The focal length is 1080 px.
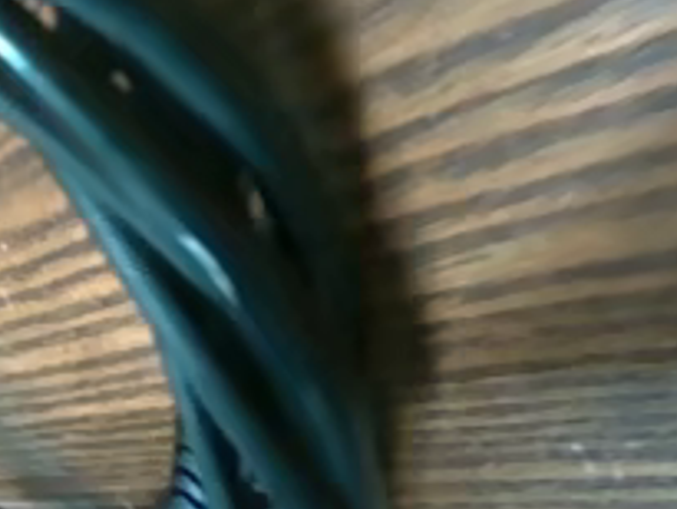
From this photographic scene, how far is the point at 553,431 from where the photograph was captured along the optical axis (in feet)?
0.340

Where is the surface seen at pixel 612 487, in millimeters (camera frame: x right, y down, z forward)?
(26, 22, 103)

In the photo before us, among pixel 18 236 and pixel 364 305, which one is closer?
pixel 364 305

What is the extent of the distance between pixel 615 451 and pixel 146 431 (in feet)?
0.226

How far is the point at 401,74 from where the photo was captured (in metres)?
0.093

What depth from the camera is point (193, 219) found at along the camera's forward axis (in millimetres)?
93

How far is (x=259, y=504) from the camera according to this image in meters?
0.113

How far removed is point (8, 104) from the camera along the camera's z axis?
9.1cm

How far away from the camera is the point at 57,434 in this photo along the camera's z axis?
16.1cm

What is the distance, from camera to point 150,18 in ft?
0.294

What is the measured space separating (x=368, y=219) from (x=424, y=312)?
0.035ft

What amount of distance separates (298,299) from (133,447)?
60 millimetres

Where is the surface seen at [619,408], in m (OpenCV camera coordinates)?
(0.025, 0.014, 0.098)

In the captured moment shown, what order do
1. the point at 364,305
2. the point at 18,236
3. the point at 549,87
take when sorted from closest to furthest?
the point at 549,87, the point at 364,305, the point at 18,236

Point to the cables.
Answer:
(255, 381)

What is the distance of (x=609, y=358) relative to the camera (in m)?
0.096

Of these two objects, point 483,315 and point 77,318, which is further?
point 77,318
